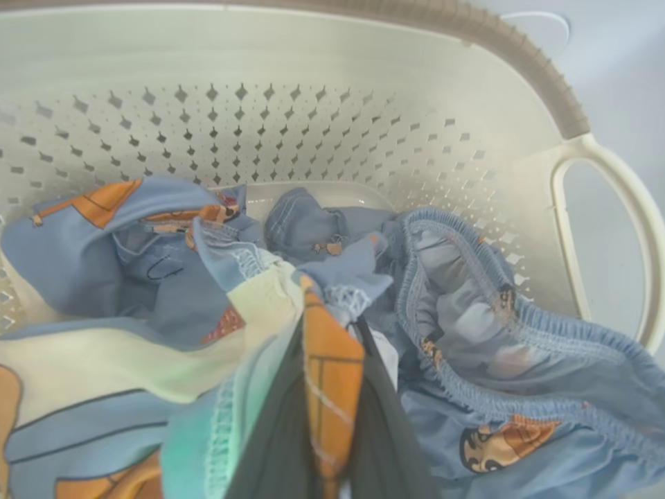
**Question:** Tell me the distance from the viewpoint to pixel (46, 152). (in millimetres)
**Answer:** 145 millimetres

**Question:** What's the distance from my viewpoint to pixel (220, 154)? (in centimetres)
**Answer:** 18.5 centimetres

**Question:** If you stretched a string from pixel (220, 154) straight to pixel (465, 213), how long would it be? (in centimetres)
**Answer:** 15.8 centimetres

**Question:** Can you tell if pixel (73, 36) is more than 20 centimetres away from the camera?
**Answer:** nope

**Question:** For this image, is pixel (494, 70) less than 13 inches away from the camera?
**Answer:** yep

